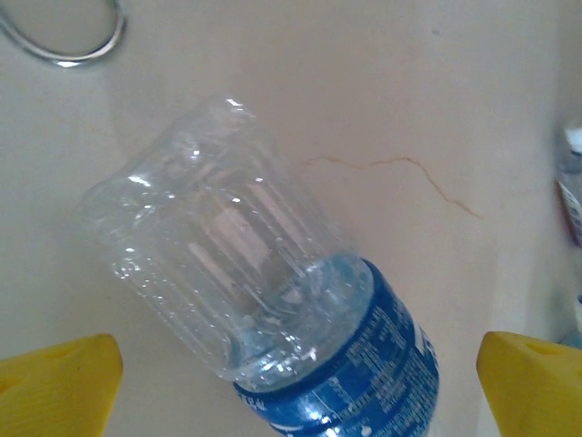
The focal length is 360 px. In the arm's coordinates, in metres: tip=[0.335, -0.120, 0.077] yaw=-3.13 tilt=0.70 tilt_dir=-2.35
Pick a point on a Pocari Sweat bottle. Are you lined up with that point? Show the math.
Pocari Sweat bottle: at (205, 223)
Where the gripper would land if lowered vertically: (266, 333)
Offset right in the image ~ -0.007 m
Offset up in the image ~ 0.035 m
Image right, in the arm's axes = (cos(yaw), sin(yaw)) = (cos(-3.13), sin(-3.13)) = (-1.000, -0.012)
Image up, in the arm's axes = (-sin(yaw), cos(yaw)) = (0.012, -1.000)
Move = offset right * image right + offset up * image up = -0.007 * (-1.000, -0.012) + 0.035 * (0.012, -1.000) = (0.007, -0.035) m
Goal = tip + move = (0.335, -0.120) + (0.007, -0.035) = (0.342, -0.155) m
Length of the move = sqrt(0.007**2 + (-0.035)**2) = 0.036 m
Lined up (within 0.02 m)? 0.036 >= 0.02, so no
